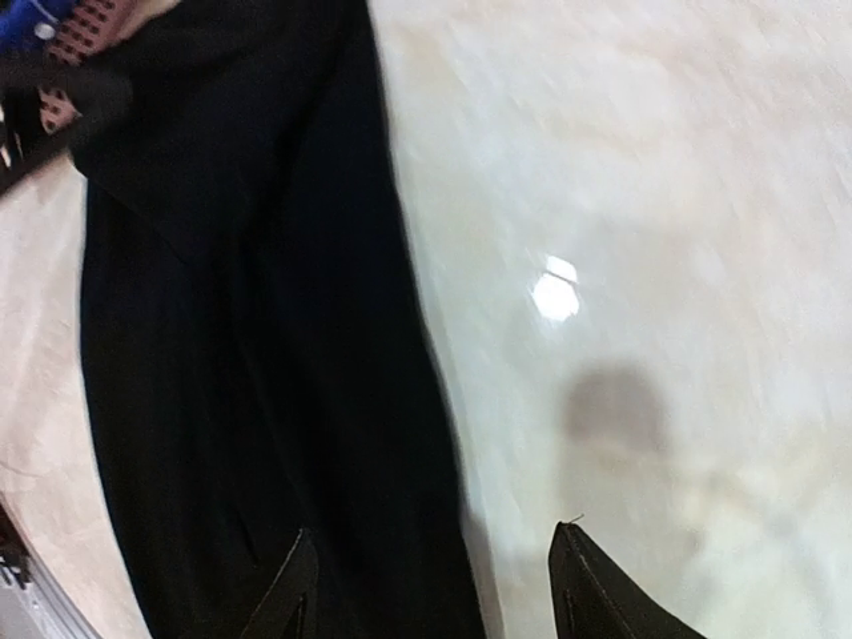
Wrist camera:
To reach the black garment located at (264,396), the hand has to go left.
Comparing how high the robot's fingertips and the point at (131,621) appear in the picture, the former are higher.
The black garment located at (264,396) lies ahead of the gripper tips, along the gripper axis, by 3.8 in.
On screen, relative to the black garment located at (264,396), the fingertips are lower.
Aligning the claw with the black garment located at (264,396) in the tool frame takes 2.9 in to the left and 0.9 in down.
